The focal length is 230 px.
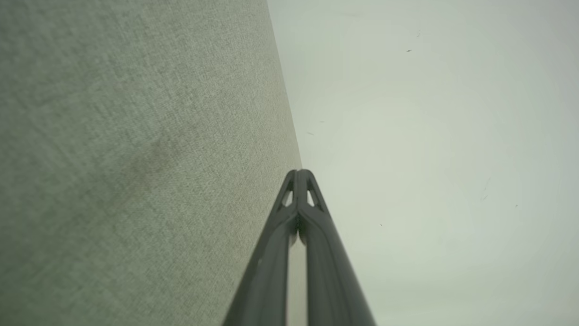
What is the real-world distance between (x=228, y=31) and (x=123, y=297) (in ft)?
0.61

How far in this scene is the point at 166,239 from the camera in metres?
0.12

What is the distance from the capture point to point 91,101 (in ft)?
0.27

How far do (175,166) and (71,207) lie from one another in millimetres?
50

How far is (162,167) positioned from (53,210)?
47 millimetres

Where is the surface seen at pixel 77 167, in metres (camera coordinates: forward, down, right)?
(0.078, 0.002, -0.073)

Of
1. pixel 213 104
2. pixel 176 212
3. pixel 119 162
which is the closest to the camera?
pixel 119 162

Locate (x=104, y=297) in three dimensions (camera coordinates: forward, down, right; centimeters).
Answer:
(8.5, 5.0, -6.9)

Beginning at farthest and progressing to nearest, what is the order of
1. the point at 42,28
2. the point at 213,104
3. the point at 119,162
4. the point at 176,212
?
the point at 213,104
the point at 176,212
the point at 119,162
the point at 42,28

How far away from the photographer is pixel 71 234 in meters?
0.08

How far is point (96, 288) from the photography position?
0.08 meters

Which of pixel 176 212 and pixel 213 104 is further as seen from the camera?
pixel 213 104

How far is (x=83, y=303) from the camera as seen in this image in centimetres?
7.8

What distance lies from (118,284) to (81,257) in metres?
0.02

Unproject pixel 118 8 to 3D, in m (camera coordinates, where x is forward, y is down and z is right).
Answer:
(0.092, -0.065, -0.072)

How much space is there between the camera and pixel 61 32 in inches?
2.81

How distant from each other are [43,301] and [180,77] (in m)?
0.11

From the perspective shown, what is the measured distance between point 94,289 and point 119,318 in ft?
0.06

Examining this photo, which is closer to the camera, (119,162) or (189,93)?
(119,162)

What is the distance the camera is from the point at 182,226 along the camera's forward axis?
0.13 m

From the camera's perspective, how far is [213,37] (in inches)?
6.33

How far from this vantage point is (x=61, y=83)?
0.07 metres

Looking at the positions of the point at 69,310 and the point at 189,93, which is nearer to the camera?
the point at 69,310
